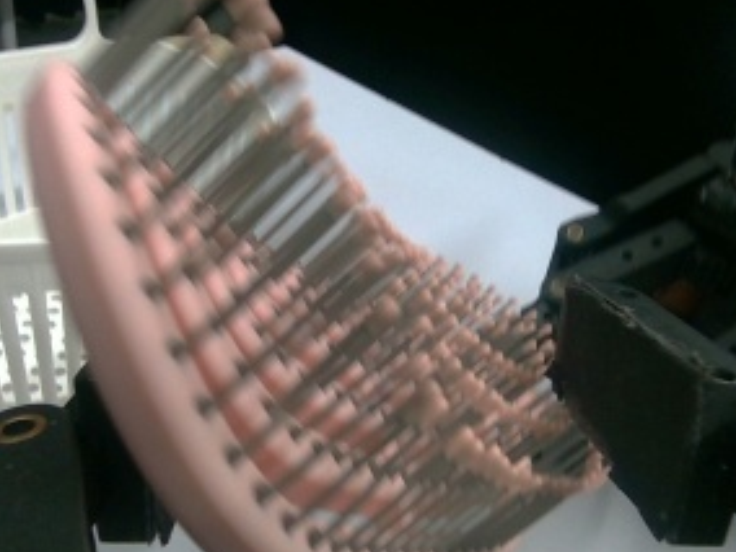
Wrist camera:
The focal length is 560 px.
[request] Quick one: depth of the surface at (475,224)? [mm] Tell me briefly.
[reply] The camera is separated from the surface at (475,224) by 410 mm.
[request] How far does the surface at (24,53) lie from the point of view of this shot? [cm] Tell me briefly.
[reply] Relative to the camera, the surface at (24,53) sits at a depth of 20.8 cm.
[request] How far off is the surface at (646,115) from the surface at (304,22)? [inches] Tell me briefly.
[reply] The surface at (304,22) and the surface at (646,115) sit about 32.8 in from each other.
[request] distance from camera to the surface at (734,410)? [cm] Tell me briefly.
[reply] The surface at (734,410) is at a depth of 6.8 cm.
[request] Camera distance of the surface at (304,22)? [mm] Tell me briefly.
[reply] The camera sees the surface at (304,22) at a depth of 1419 mm.
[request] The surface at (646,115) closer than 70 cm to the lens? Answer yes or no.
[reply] No.
